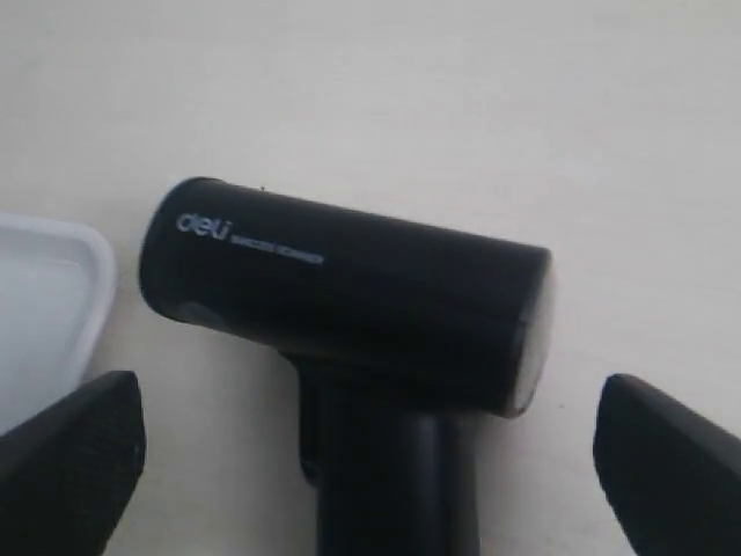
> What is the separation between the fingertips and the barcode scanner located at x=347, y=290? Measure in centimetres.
The barcode scanner located at x=347, y=290 is 2.9 centimeters away.
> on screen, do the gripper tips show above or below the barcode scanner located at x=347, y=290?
The gripper tips appear below the barcode scanner located at x=347, y=290 in the image.
